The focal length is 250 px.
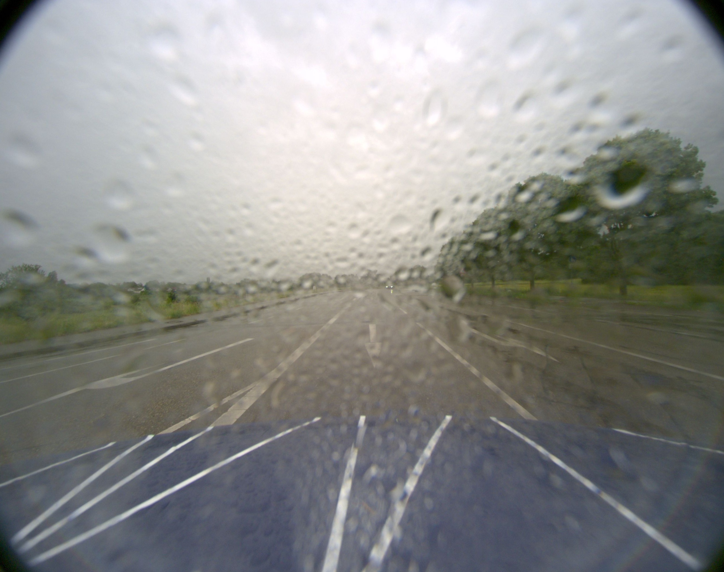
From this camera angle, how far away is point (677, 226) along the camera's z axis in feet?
48.6

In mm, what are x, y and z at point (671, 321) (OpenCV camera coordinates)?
(14412, 1544, 11898)

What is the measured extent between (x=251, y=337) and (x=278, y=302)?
572 inches

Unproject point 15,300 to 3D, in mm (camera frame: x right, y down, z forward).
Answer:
(-39633, 1282, 28970)

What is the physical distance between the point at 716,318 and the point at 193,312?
24946 millimetres

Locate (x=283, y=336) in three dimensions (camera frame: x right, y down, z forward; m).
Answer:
(-2.74, 1.62, 8.67)

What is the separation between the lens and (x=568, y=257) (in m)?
24.0

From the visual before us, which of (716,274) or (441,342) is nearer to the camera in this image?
(441,342)

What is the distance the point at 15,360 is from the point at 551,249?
3205 cm

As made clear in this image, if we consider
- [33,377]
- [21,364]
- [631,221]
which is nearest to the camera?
[33,377]

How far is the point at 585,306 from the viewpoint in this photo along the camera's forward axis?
49.0 ft

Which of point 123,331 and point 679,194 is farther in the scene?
point 679,194

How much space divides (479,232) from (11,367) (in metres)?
39.6

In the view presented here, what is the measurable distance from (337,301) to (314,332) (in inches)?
591

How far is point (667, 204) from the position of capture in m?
14.3

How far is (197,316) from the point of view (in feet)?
49.6

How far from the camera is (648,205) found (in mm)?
14702

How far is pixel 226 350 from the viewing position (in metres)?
7.09

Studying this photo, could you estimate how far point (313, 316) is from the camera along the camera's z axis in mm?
13988

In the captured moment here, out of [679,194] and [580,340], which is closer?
[580,340]

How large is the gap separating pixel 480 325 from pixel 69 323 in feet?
55.3

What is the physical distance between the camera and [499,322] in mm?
9471

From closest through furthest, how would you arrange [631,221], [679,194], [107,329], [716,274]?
[107,329] → [679,194] → [631,221] → [716,274]
